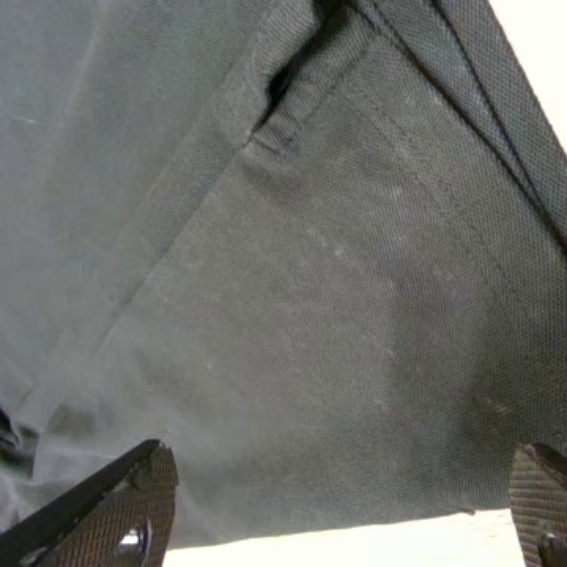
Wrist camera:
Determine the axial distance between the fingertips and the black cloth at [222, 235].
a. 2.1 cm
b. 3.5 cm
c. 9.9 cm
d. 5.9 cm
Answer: c
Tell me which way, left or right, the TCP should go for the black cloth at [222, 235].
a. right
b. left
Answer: b
